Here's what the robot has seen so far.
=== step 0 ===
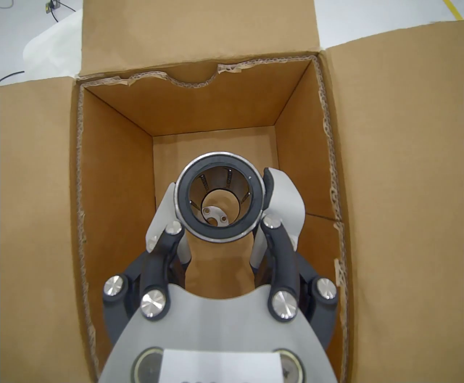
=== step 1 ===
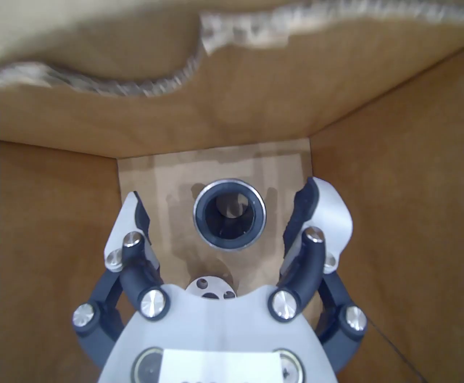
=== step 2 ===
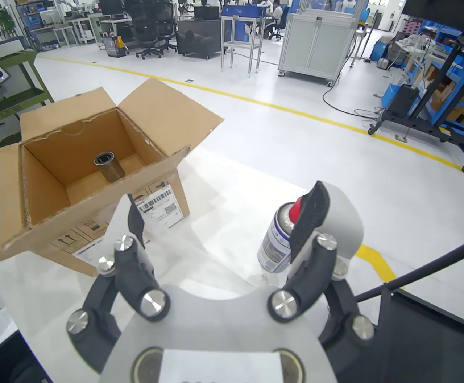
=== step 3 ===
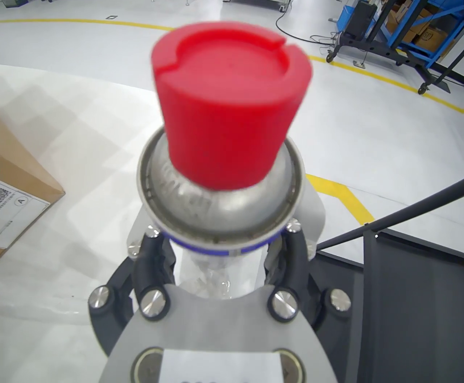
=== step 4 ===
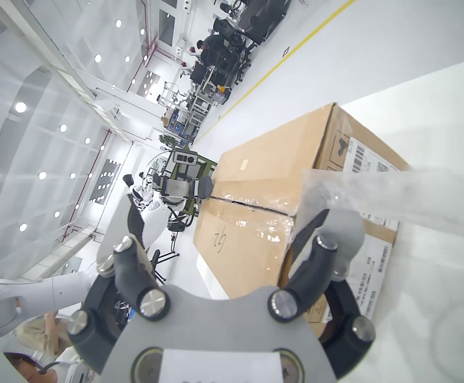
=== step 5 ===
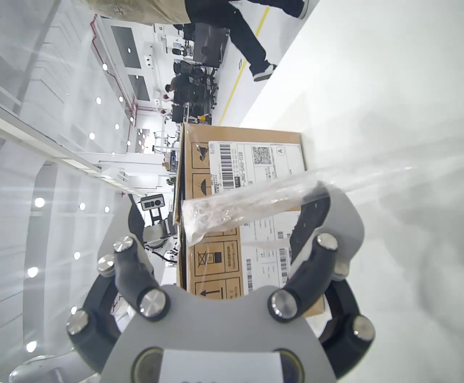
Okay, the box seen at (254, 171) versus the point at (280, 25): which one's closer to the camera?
The box seen at (254, 171)
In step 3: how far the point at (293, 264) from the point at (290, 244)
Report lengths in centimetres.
1 cm
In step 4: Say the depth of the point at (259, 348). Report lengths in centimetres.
5 cm
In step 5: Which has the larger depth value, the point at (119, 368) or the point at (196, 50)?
The point at (196, 50)
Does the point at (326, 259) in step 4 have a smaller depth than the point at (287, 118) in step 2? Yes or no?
Yes
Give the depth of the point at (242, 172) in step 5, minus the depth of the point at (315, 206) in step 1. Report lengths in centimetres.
12 cm
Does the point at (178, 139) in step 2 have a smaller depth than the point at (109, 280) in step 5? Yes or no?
No
